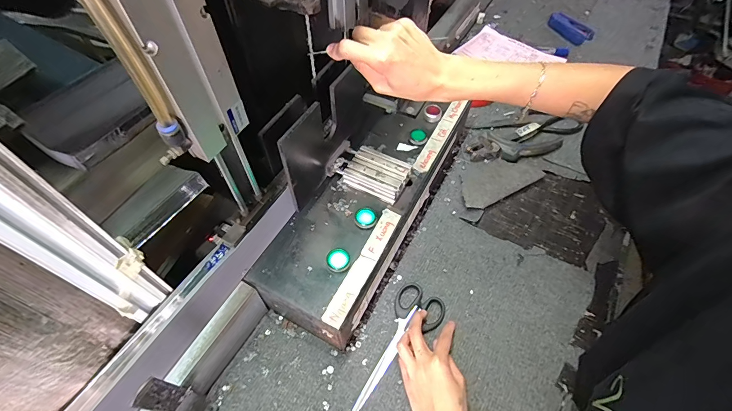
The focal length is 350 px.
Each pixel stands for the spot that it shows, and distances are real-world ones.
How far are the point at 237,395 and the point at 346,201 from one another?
0.891 feet

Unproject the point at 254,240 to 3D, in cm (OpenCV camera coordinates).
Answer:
(-13.7, 4.3, 43.5)

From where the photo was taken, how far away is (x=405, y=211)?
1.573ft

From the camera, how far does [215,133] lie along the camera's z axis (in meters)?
0.288

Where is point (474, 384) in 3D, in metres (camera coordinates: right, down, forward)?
(0.131, 0.218, 0.429)

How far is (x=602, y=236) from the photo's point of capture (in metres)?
0.549

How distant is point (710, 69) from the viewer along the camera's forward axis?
196.0 centimetres

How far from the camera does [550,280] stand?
0.507 metres

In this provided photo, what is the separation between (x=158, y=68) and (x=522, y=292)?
0.492m

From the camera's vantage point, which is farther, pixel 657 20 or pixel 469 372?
pixel 657 20

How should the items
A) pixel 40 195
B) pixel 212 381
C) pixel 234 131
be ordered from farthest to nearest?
pixel 212 381
pixel 234 131
pixel 40 195

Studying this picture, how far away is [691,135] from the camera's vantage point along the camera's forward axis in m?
0.295

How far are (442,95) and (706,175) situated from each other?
0.748ft

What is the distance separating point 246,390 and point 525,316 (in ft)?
1.214

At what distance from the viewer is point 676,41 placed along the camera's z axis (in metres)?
2.080

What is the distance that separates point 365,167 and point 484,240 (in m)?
0.220

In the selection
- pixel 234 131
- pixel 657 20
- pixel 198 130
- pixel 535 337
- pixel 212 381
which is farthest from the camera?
pixel 657 20

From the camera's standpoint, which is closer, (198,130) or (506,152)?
(198,130)

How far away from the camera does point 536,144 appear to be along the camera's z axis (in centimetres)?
64.4

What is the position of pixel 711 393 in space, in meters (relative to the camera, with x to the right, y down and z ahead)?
(0.214, 0.116, 0.219)

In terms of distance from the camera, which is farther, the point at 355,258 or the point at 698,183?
the point at 355,258

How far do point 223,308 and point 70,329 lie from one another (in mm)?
148

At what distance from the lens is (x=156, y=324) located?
0.345 meters
